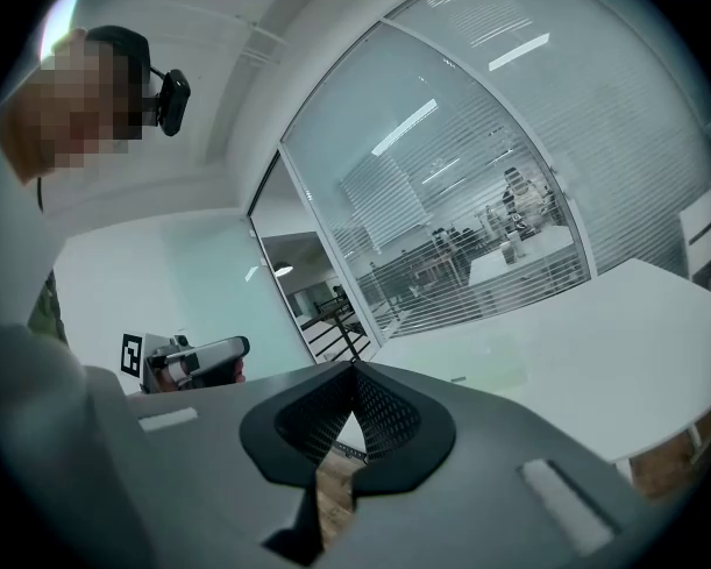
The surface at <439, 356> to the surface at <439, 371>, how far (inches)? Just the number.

4

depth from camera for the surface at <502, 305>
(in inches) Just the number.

23

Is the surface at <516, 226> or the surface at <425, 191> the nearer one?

surface at <516, 226>

